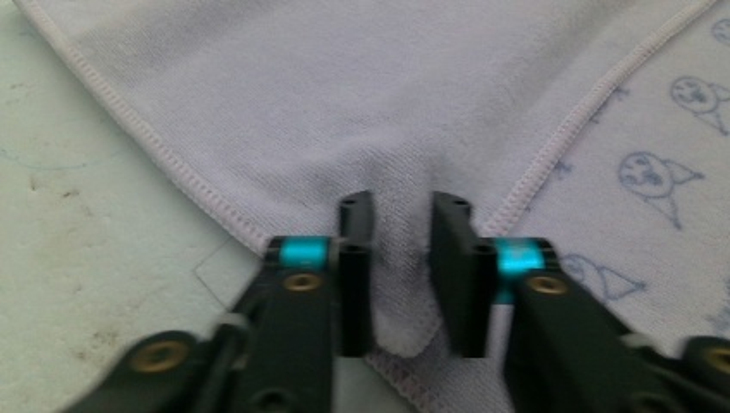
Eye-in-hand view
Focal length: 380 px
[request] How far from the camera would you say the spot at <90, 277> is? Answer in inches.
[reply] 4.3
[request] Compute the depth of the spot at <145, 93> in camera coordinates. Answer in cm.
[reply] 13.2
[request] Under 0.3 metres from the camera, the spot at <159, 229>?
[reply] Yes.
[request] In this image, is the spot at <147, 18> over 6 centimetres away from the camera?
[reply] Yes.
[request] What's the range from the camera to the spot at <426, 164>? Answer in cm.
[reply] 11.1
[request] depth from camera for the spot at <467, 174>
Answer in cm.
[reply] 11.6
